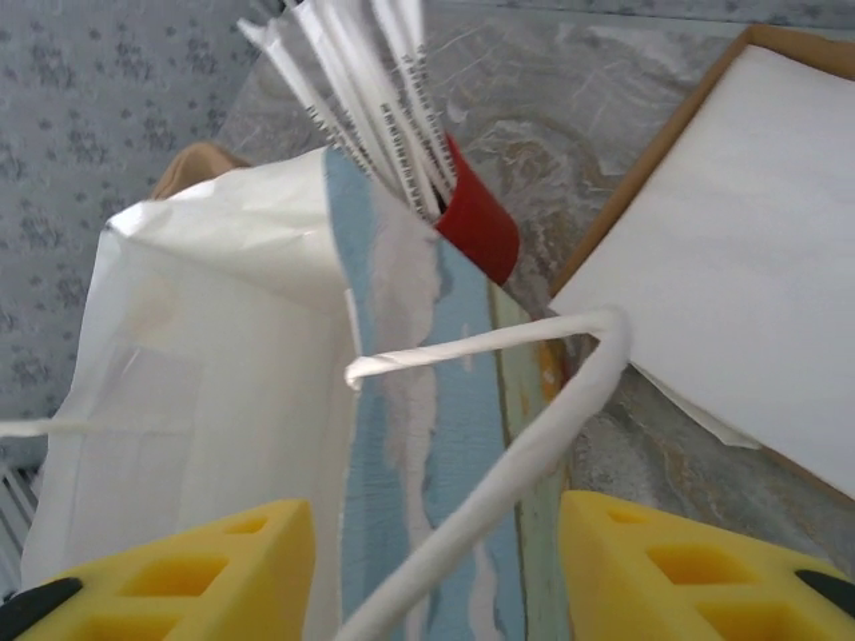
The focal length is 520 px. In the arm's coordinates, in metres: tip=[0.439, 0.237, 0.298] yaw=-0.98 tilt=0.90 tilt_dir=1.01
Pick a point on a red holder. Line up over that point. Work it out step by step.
Red holder: at (474, 221)
Where the gripper would land: (637, 514)
Error right in the image ≈ -0.064 m
Error up in the image ≈ 0.183 m
Image right, in the arm's axes = (cos(yaw), sin(yaw)) = (cos(-0.98), sin(-0.98)) = (0.557, -0.830)
Image up, in the arm's axes = (-sin(yaw), cos(yaw)) = (0.830, 0.557)
Move = error right × image right + error up × image up = -0.064 × (0.557, -0.830) + 0.183 × (0.830, 0.557) = (0.116, 0.155) m
Goal = tip + move = (0.439, 0.237) + (0.116, 0.155) = (0.555, 0.392) m
Length of the move = √(0.116² + 0.155²) = 0.194 m
Lined up before moving (within 0.02 m)? 0.194 ≥ 0.02, so no
